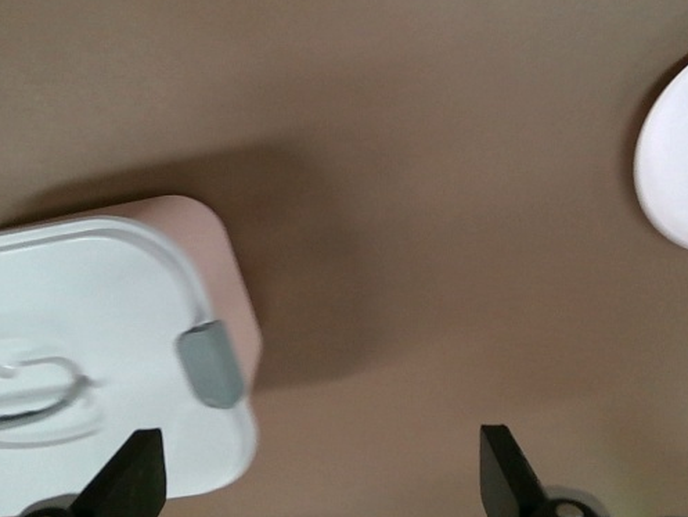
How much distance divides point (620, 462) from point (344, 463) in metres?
0.302

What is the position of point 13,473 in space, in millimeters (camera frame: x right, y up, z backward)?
(-269, -174, -444)

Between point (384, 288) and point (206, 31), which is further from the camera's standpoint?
point (384, 288)

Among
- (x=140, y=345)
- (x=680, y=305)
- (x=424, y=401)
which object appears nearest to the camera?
(x=140, y=345)

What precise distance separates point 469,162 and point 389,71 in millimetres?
104

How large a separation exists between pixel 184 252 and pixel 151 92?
0.182 meters

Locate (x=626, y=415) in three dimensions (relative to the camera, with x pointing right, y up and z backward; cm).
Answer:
(29.3, -16.2, -54.9)

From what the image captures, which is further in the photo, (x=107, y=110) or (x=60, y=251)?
(x=107, y=110)

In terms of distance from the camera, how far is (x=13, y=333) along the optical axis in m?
0.385

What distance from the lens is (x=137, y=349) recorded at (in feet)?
1.248

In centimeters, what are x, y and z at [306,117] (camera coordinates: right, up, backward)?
(-3.2, 12.2, -45.8)

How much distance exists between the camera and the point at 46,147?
0.491 metres

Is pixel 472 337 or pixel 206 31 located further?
pixel 472 337

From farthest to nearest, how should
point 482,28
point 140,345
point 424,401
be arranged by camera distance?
point 424,401 > point 482,28 > point 140,345

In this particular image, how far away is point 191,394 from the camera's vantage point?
391mm

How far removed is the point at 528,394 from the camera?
55.0 cm

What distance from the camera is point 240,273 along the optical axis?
0.525m

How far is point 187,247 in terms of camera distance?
15.61 inches

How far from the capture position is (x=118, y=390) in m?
0.398

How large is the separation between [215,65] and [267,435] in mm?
395

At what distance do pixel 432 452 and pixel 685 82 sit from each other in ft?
1.425

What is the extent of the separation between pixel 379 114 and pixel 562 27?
6.26 inches

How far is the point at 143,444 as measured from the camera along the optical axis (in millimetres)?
141
